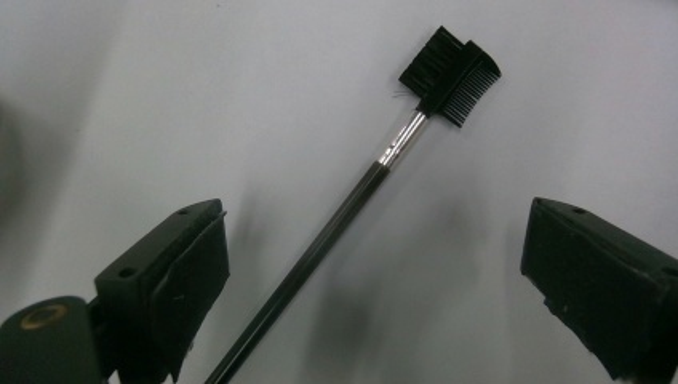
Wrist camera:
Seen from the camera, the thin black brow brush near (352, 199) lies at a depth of 4.3 inches.
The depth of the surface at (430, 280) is 4.4 inches.
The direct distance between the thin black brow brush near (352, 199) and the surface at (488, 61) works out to 2.4 inches.
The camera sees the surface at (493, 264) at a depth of 4.4 inches.
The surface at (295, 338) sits 4.3 inches from the camera.
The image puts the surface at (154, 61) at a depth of 4.5 inches.
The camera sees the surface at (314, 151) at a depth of 4.4 inches.
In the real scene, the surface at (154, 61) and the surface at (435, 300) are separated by 4.7 inches, point to point.
